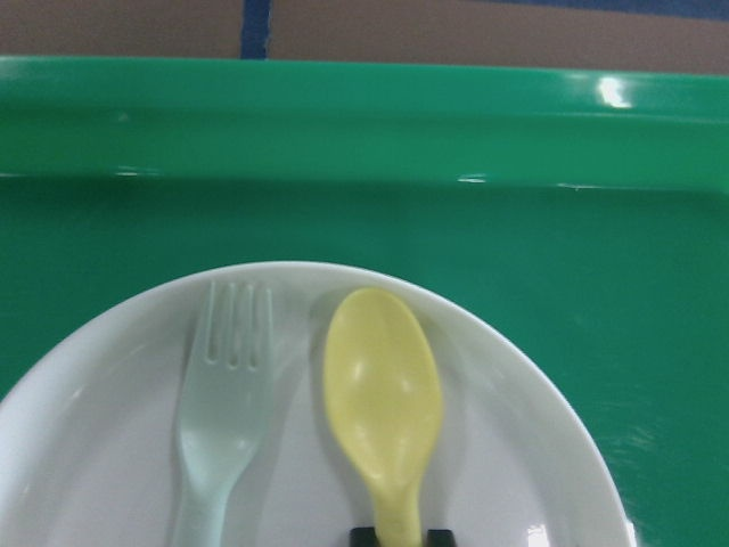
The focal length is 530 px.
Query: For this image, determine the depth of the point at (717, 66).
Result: 18.1 cm
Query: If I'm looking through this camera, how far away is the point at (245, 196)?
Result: 16.9 cm
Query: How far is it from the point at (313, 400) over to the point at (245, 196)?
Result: 6.8 cm
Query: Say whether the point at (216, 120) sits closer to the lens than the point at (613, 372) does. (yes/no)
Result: yes
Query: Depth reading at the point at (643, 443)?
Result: 16.5 cm
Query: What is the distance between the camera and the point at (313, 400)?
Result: 15.6 cm
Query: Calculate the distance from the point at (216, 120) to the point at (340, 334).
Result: 6.8 cm
